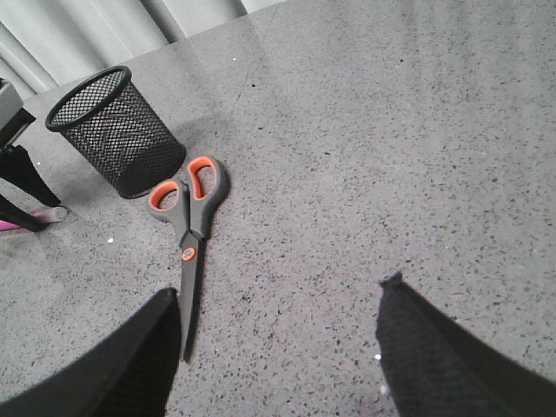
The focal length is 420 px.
Measured along the approach axis, the fingertips are short of the scissors located at (189, 215) by 0.23 m.
The lateral correction needed for the scissors located at (189, 215) is to the left.
